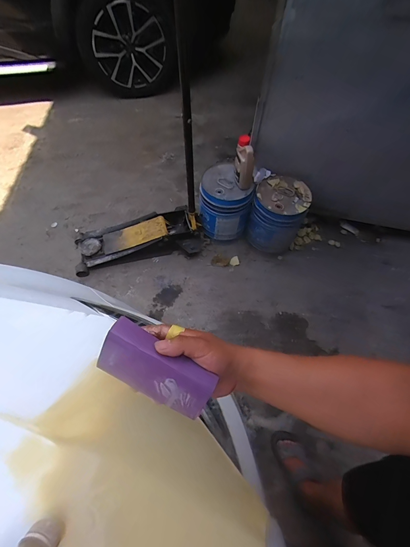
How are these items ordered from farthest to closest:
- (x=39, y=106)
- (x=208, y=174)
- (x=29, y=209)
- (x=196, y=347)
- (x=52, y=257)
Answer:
(x=39, y=106) > (x=29, y=209) > (x=52, y=257) > (x=208, y=174) > (x=196, y=347)

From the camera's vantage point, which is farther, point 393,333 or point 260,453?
point 393,333

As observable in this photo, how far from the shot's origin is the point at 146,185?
170.5 centimetres

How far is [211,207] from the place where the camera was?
1.312 metres

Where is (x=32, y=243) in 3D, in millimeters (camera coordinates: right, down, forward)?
(-943, -164, 1491)

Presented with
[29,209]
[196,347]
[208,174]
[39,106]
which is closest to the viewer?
[196,347]

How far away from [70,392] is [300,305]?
1.243 m

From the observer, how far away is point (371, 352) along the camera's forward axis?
4.279ft

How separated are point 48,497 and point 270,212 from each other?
46.11 inches

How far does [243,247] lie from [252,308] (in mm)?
340

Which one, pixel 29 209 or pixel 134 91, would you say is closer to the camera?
pixel 29 209

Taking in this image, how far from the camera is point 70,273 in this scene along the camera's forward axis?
139.0 centimetres

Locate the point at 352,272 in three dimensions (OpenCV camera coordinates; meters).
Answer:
(0.823, -0.008, 1.519)

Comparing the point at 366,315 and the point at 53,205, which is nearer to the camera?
the point at 366,315

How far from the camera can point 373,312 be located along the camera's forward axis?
1.396 metres

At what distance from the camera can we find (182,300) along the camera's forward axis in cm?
134.2

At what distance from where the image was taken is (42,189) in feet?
5.566

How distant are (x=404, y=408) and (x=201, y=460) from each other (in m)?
0.256

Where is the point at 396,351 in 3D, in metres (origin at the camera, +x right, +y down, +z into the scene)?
(0.917, 0.374, 1.303)

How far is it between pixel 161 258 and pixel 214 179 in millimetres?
504

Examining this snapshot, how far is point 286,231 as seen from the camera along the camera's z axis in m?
1.331

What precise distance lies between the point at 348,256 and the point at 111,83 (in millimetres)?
2138

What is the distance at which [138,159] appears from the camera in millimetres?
1744
